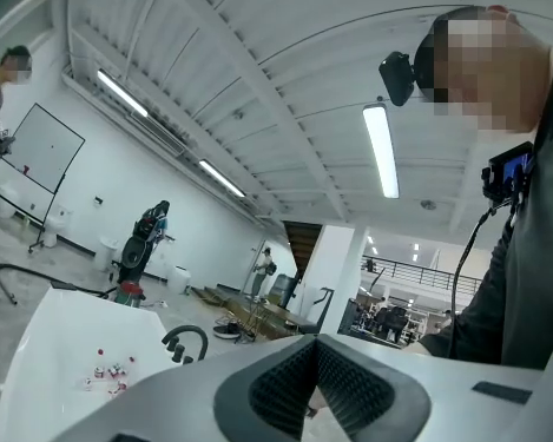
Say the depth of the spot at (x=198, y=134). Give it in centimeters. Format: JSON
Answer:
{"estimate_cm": 303}
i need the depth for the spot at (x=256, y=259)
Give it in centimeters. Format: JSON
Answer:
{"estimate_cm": 568}
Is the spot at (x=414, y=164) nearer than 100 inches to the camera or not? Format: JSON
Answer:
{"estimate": true}
